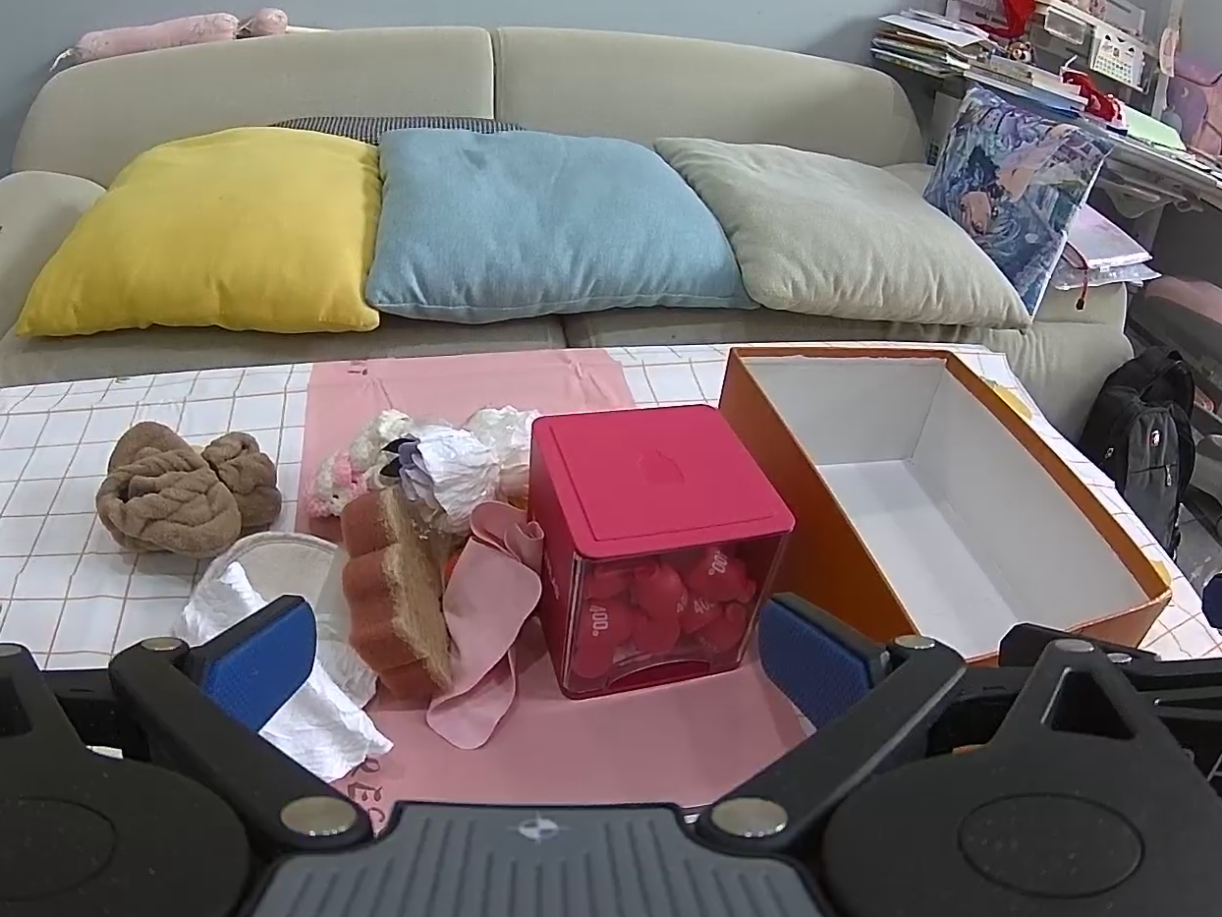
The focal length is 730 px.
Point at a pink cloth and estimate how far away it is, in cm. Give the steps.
Position in the image: (492, 595)
Endpoints: (454, 745), (514, 508)
Size in pixels = √((514 − 454)² + (745 − 508)²) = 244 px
Actual size ≈ 13.7 cm
Distance from the camera = focal length × actual size ÷ size in pixels = 730 × 13.7 ÷ 244 = 41.0 cm
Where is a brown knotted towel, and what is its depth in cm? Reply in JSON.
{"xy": [159, 497], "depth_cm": 43.3}
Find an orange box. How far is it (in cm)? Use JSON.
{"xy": [945, 524], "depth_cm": 53.1}
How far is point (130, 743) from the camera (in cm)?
8.2
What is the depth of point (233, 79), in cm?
119.6
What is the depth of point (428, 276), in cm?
72.4
